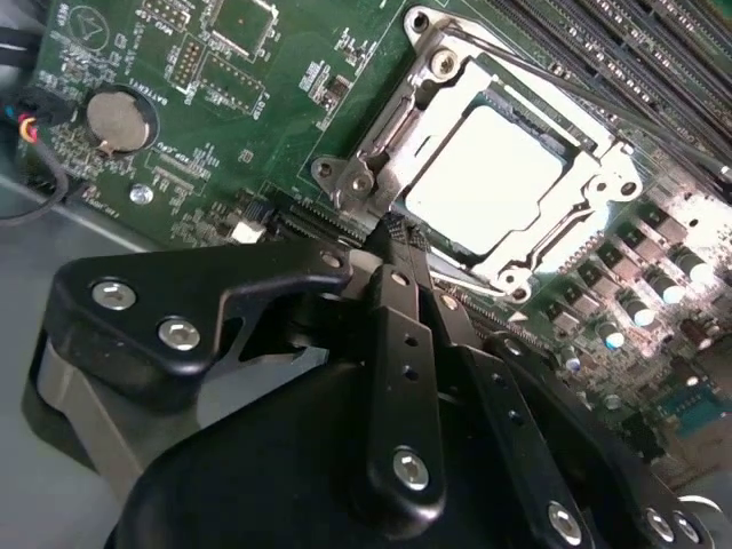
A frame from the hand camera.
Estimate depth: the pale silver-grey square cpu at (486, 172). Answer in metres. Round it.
roughly 0.15m
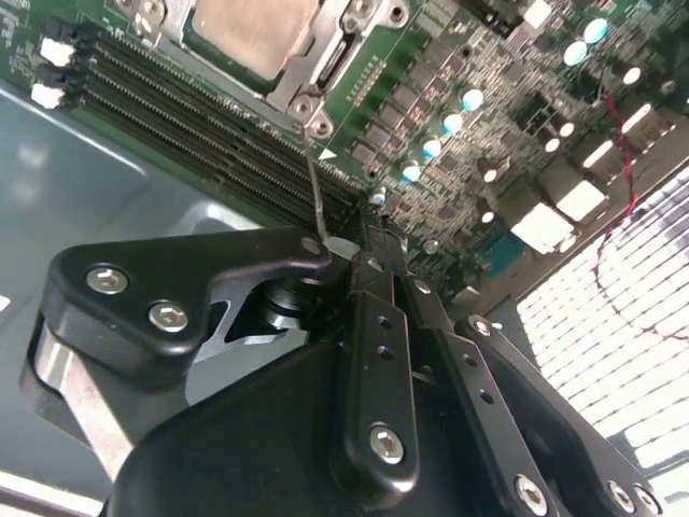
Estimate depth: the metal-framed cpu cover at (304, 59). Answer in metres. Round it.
roughly 0.17m
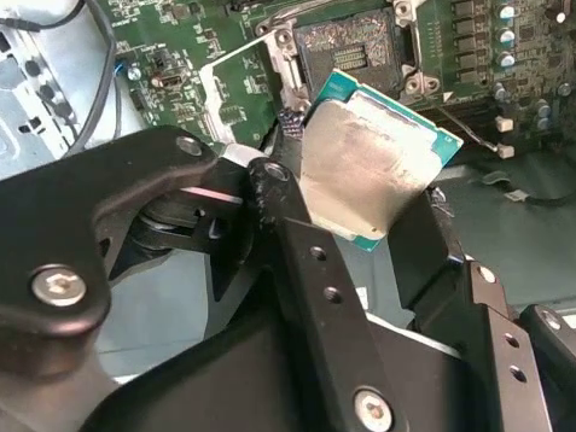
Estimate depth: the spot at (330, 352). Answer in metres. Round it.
roughly 0.07m
